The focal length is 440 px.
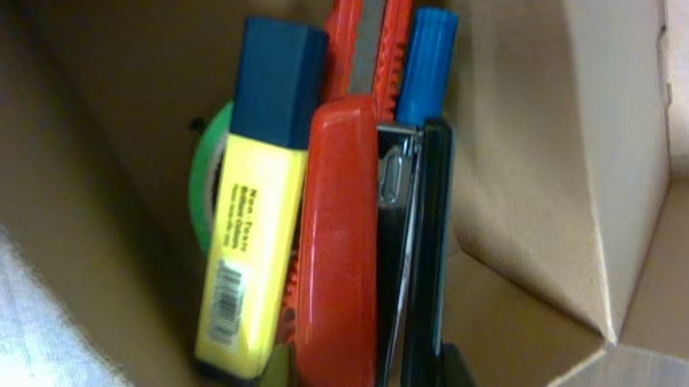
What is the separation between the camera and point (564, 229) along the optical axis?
15.1cm

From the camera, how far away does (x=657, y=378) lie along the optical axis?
0.352m

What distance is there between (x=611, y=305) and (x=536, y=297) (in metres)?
0.037

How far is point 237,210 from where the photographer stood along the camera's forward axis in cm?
13.3

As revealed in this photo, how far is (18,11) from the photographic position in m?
0.159

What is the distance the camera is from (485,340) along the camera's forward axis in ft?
0.570

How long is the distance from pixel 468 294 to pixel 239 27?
155mm

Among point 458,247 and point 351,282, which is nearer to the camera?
point 351,282

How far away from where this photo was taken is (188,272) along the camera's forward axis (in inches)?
7.83

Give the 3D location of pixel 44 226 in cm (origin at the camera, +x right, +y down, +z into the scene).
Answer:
(-6.9, 0.8, 10.3)

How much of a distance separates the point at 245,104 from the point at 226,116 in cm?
1.5

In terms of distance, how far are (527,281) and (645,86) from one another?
97mm

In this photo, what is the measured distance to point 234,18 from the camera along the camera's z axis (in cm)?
18.0

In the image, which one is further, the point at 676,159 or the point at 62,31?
the point at 676,159

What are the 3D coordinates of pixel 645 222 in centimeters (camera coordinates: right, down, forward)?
(13.3, 1.3, 18.3)

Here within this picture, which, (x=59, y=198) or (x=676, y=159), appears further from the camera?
(x=676, y=159)

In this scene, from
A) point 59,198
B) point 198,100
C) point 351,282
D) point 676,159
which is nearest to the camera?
point 351,282

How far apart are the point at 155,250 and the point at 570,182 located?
15.7 cm

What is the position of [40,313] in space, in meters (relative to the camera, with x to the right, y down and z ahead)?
(-0.126, 0.050, 0.185)

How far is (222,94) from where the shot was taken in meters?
0.186

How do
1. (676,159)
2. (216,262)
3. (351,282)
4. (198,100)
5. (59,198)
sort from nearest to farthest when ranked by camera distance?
(351,282) < (59,198) < (216,262) < (198,100) < (676,159)

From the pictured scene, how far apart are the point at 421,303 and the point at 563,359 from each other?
4.24 inches

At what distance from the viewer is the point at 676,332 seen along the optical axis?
0.495 feet
